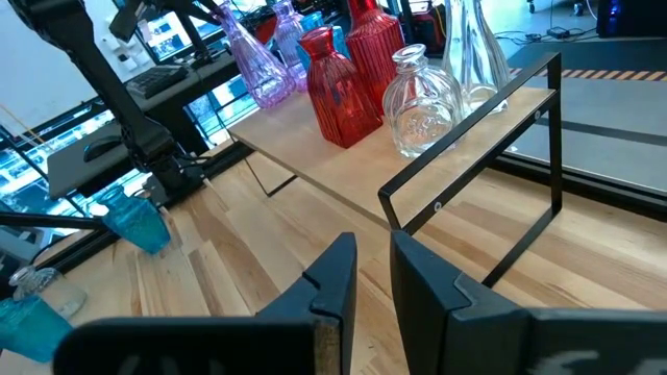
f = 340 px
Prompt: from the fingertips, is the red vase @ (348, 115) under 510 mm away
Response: Yep.

